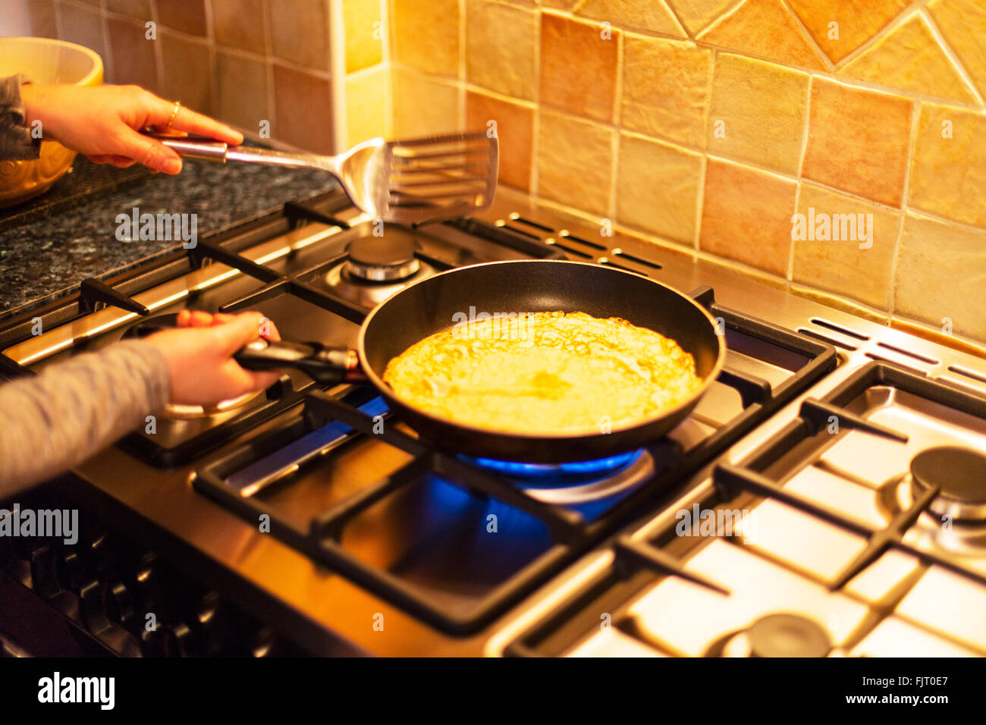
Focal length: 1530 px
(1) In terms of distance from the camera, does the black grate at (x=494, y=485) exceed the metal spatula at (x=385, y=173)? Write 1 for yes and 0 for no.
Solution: 0
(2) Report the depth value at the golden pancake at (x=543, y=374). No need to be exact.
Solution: 105 centimetres
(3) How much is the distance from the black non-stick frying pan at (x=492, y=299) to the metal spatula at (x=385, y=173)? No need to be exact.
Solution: 15 centimetres
